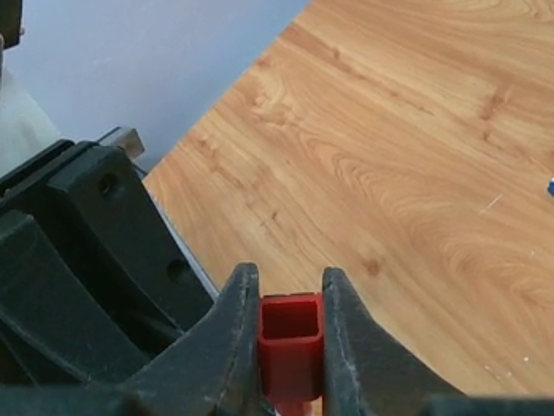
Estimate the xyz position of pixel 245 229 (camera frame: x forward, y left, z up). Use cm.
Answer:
(60.9, 3.1, -2.1)

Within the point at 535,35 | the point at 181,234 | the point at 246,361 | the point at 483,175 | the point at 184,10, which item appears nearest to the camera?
the point at 246,361

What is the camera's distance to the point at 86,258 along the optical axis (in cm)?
17.5

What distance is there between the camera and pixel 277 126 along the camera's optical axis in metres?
0.663

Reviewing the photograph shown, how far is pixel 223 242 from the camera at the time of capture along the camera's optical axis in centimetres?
61.8

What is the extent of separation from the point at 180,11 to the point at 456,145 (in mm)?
394

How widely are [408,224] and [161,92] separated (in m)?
0.407

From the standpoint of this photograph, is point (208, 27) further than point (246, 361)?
Yes

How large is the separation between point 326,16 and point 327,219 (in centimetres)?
28.3

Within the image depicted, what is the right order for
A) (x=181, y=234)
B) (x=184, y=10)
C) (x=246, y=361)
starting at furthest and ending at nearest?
1. (x=184, y=10)
2. (x=181, y=234)
3. (x=246, y=361)

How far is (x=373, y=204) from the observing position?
1.746ft

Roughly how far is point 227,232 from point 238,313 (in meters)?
0.513

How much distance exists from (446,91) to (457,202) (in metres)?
0.120

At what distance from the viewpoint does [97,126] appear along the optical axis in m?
0.762

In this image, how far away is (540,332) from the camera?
396 mm

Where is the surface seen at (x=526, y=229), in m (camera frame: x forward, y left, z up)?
(0.438, -0.180, -0.015)

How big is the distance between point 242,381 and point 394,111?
516 mm

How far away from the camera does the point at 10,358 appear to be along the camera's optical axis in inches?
6.82

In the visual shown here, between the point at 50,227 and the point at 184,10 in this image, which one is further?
the point at 184,10

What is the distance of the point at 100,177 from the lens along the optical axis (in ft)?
0.566

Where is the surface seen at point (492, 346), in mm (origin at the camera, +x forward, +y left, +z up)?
(410, -145, -93)

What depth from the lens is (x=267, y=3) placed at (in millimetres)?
786

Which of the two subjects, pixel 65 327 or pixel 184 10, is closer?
pixel 65 327
